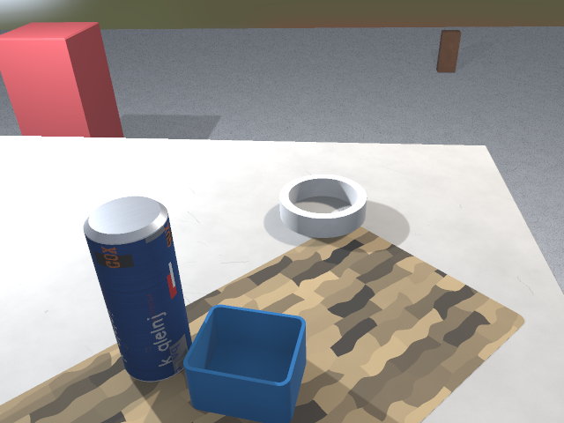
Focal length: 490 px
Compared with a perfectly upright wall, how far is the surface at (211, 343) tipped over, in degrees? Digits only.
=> 0
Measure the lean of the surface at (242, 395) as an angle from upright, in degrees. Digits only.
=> 0
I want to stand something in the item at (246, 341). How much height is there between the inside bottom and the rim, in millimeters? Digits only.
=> 39
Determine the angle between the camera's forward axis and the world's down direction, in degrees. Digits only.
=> 58
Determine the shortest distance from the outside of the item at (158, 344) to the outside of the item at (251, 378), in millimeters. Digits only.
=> 13
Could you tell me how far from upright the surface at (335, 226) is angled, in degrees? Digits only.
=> 0
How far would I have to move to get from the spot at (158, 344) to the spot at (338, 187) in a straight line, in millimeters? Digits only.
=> 301
